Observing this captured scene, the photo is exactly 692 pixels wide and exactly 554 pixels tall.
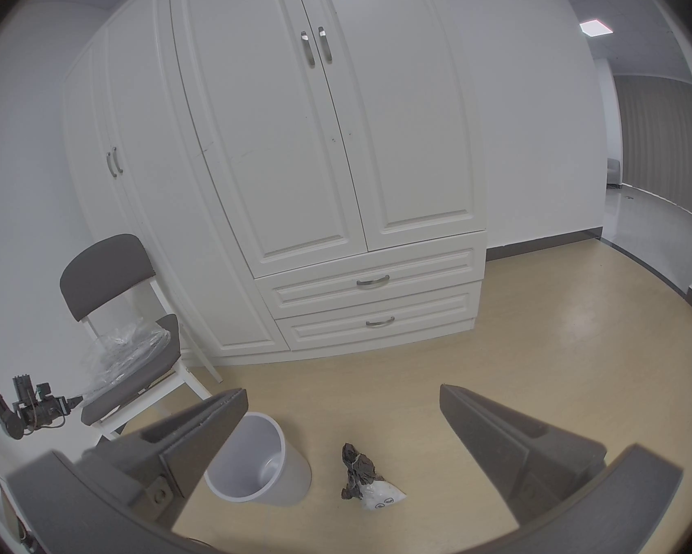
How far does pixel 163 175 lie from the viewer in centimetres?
51.2

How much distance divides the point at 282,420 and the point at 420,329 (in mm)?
634

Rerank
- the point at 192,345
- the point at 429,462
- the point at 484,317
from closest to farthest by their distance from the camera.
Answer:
1. the point at 429,462
2. the point at 192,345
3. the point at 484,317

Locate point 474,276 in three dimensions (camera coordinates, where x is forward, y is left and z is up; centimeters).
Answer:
(68.1, -45.4, 0.4)

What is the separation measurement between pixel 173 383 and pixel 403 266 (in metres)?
0.760

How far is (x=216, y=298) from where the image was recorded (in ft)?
2.418

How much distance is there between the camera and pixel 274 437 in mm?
481

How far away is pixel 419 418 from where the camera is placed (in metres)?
0.565

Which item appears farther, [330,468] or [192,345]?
[192,345]

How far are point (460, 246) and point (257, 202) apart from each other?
2.108 ft

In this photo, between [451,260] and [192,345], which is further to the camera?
[192,345]

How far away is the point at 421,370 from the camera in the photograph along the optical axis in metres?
0.724

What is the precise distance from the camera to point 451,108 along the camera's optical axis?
1.472 feet

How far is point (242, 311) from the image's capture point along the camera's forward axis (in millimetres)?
766

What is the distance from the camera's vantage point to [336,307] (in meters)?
0.749

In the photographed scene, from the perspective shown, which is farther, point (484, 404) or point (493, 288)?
point (493, 288)

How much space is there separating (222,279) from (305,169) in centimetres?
47.9

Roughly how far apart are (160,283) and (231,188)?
54.8 cm

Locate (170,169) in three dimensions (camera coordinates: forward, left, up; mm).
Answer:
(506, 555, 348)

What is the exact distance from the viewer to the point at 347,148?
0.512 m

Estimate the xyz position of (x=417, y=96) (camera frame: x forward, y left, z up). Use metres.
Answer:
(0.440, -0.190, 0.473)

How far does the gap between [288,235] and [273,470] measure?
0.745 m

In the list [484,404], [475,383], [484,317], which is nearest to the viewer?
[484,404]
